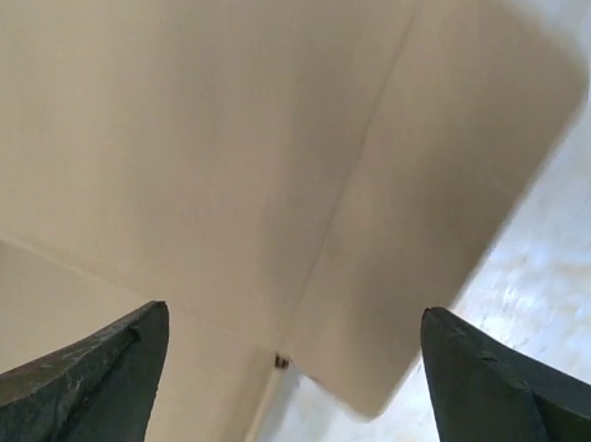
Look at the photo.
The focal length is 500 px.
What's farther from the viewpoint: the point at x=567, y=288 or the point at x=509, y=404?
The point at x=567, y=288
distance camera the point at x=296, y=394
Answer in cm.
About 30.4 cm
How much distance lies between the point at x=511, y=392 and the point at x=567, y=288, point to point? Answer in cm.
About 21.8 cm
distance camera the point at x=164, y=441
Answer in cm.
About 32.2 cm
